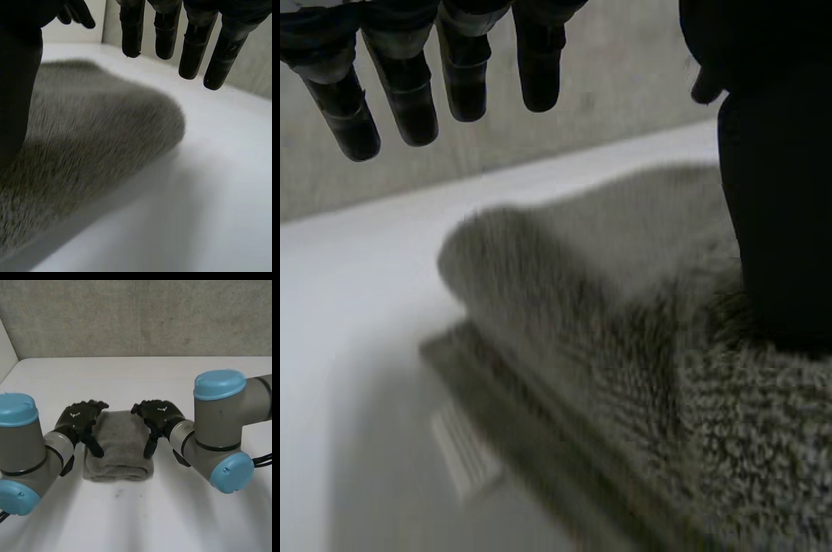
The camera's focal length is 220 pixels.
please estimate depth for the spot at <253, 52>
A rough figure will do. 55 cm
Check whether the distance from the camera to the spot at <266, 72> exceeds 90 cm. No
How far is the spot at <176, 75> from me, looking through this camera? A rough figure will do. 62 cm
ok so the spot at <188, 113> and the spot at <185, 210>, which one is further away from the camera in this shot The spot at <188, 113>
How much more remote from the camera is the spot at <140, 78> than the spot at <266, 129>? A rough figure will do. 12 cm
